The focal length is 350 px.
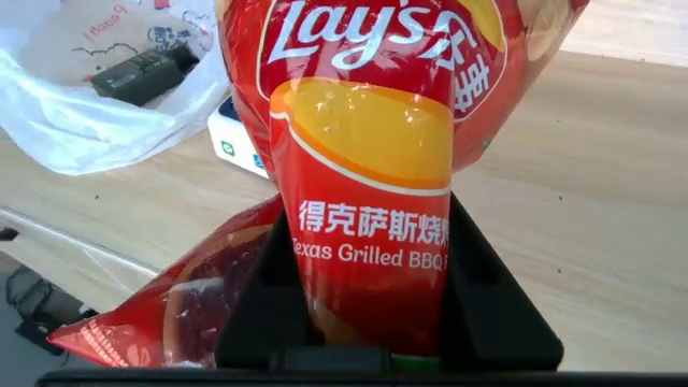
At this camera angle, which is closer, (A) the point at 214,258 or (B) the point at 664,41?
(A) the point at 214,258

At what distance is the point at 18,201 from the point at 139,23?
0.306m

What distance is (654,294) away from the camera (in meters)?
0.270

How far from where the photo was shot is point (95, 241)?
334mm

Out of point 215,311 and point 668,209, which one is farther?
point 668,209

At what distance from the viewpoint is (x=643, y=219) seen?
0.313 metres

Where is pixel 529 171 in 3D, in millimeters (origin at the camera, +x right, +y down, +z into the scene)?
(190, -22, 356)

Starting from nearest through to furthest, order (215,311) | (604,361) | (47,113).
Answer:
(215,311) → (604,361) → (47,113)

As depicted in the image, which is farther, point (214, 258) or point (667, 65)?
point (667, 65)

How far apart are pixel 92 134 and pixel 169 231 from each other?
0.124 metres

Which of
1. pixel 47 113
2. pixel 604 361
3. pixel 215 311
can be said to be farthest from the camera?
pixel 47 113

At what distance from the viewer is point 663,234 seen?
302 mm

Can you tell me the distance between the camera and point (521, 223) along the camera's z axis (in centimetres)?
31.7

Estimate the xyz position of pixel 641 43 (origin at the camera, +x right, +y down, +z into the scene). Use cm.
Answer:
(38.7, -19.4, 45.2)

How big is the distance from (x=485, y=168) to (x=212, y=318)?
33.1 centimetres

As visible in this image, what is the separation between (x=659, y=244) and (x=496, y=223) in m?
0.133

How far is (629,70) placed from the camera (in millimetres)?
453

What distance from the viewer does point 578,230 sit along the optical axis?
1.019ft

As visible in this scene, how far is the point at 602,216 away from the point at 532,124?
131mm

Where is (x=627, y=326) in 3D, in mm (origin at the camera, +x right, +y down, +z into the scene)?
(209, 97, 256)

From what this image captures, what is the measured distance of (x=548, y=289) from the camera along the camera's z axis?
0.908 ft

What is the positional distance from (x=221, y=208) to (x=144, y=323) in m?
0.266

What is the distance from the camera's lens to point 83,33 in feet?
1.646
